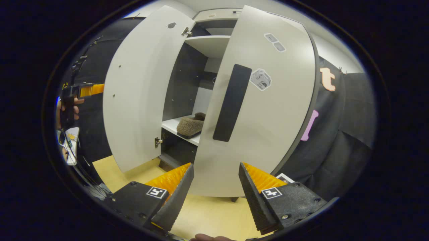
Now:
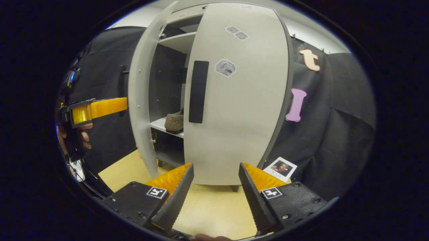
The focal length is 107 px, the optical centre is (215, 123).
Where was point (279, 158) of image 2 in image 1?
[281, 175]
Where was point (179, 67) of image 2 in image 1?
[199, 70]
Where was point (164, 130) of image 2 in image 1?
[175, 132]
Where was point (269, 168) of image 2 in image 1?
hidden
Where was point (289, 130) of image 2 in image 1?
[295, 148]
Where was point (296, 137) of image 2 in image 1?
[301, 156]
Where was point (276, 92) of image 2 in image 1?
[300, 113]
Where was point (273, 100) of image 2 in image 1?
[296, 120]
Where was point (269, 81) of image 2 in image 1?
[297, 101]
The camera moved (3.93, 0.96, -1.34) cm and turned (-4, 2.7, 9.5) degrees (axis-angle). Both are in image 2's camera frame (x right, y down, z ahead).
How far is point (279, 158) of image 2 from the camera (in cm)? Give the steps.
Same point in image 1: (281, 175)
Lens distortion: too large to triangulate
Estimated depth ~ 65.9 cm
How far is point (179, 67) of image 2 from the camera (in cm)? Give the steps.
Same point in image 1: (199, 70)
Lens distortion: too large to triangulate
Estimated depth ~ 53.1 cm
